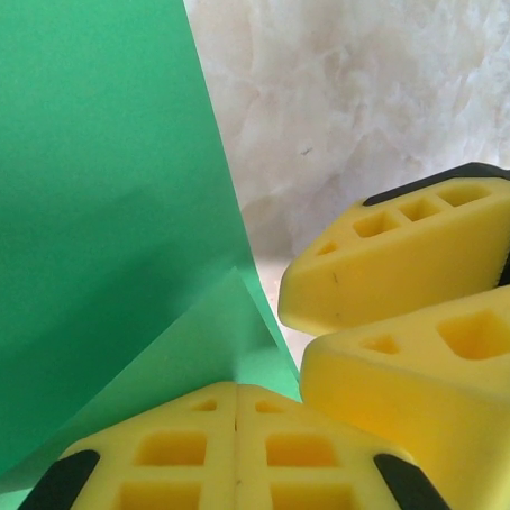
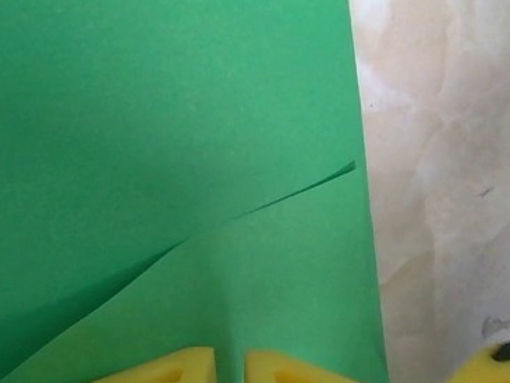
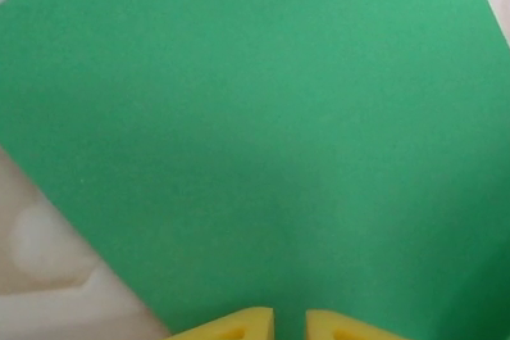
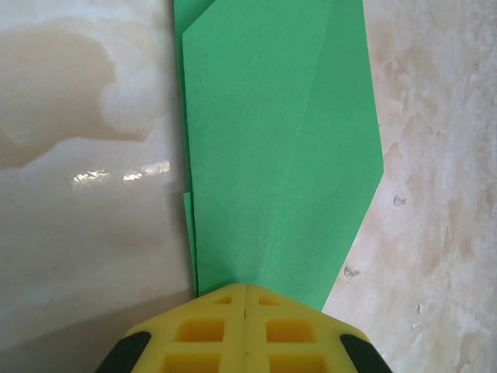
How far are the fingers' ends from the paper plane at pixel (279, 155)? ~1.9 inches.
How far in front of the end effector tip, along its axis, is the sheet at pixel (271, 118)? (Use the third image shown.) ~0.6 inches.
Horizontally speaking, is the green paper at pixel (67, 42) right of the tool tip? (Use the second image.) No.
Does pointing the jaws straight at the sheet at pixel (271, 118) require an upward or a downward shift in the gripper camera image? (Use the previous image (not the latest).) Up.
